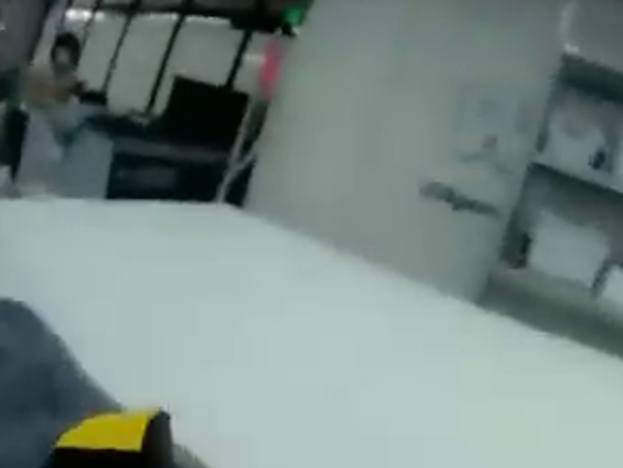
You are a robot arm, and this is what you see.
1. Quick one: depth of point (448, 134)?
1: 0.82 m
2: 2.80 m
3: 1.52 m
2
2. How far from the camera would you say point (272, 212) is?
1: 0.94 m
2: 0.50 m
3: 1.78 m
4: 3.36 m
4
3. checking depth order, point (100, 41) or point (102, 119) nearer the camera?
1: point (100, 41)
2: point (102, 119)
2
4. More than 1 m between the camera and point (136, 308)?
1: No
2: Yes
1
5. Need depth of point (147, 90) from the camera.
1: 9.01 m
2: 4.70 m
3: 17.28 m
2
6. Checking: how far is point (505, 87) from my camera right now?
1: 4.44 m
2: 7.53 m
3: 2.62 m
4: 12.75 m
3
